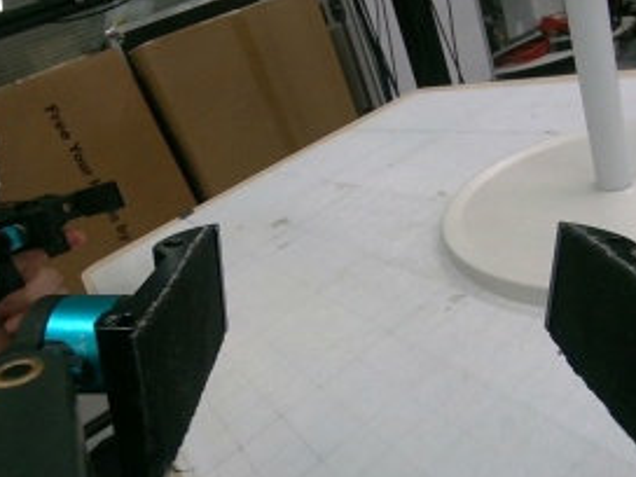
> How do the point at (211, 293) and the point at (136, 101) compare, which is closer to the camera?
a: the point at (211, 293)
b: the point at (136, 101)
a: the point at (211, 293)
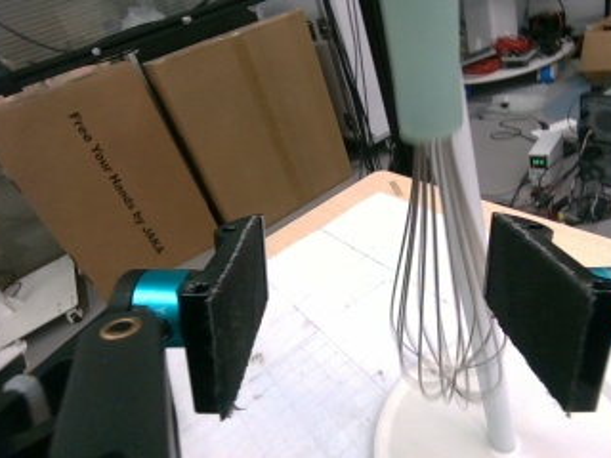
> How do the point at (335, 60) and the point at (388, 319) compare, which is closer to the camera?
a: the point at (335, 60)
b: the point at (388, 319)
b: the point at (388, 319)
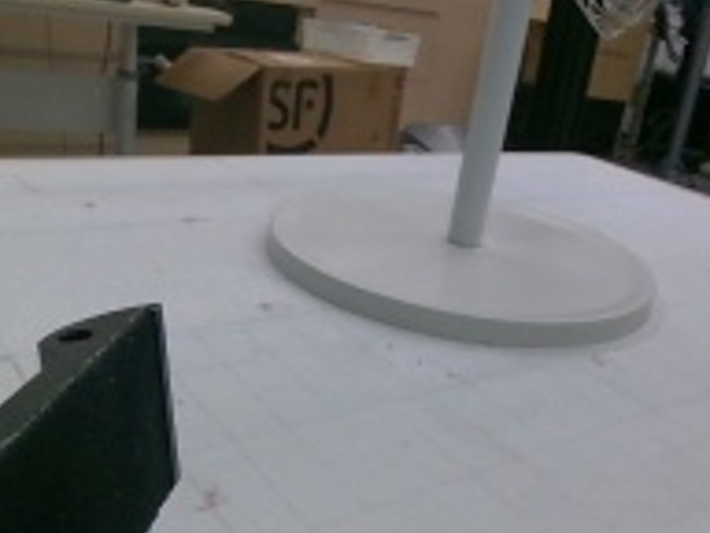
> How do the point at (434, 494) and the point at (438, 249) compare, which is closer to the camera?
a: the point at (434, 494)
b: the point at (438, 249)
a: the point at (434, 494)
